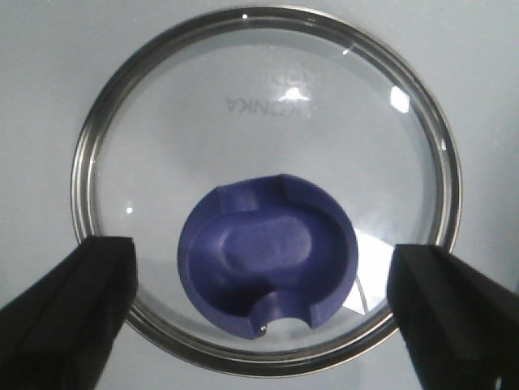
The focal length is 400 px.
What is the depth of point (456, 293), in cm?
8.5
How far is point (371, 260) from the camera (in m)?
0.200
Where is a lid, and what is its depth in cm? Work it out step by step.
Position in the image: (242, 93)
Edges: (156, 343), (367, 35)
Span in pixels = sqrt((367 - 156)**2 + (343 - 35)**2) = 373 px
True span ~ 17.7 cm
Distance from the camera = focal length * true span / span in pixels = 400 * 17.7 / 373 = 19.0 cm
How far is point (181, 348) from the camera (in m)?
0.204
